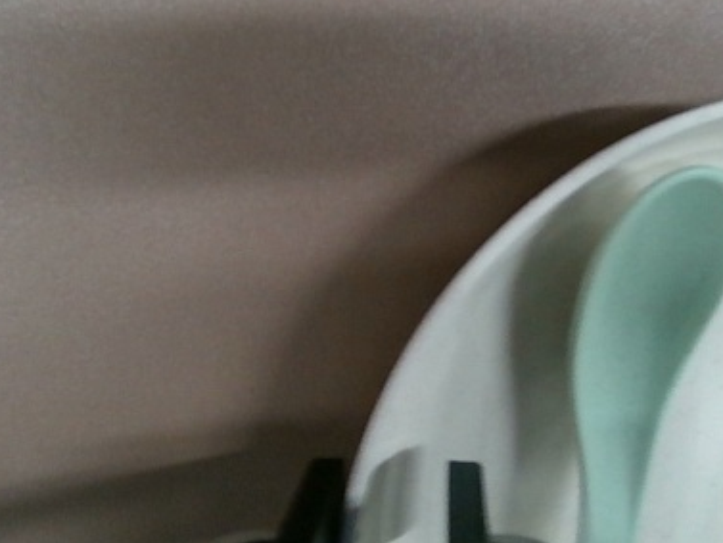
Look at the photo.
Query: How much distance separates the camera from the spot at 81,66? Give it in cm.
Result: 13.5
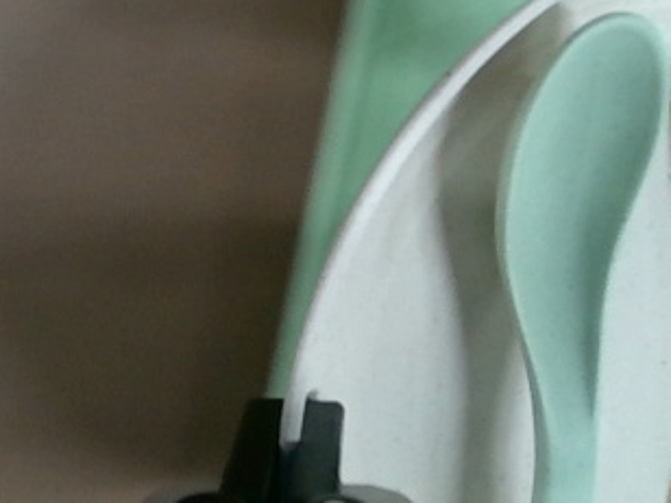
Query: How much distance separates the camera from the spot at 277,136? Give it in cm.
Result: 26.3
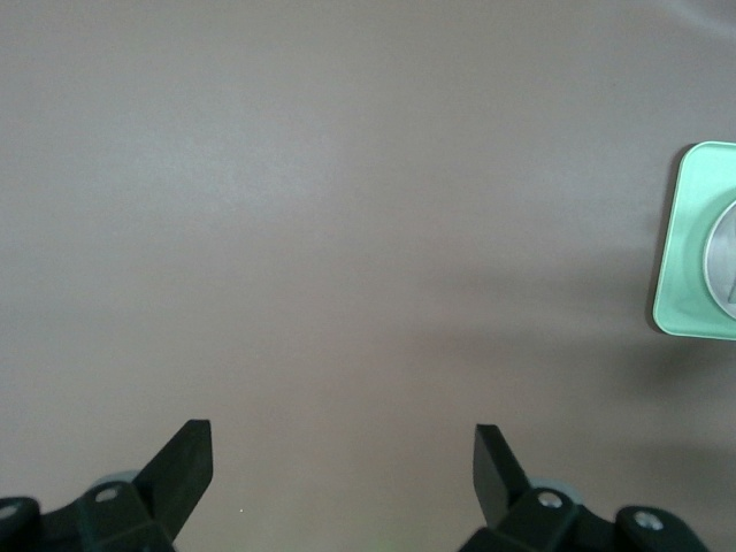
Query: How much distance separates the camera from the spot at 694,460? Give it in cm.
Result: 65.5
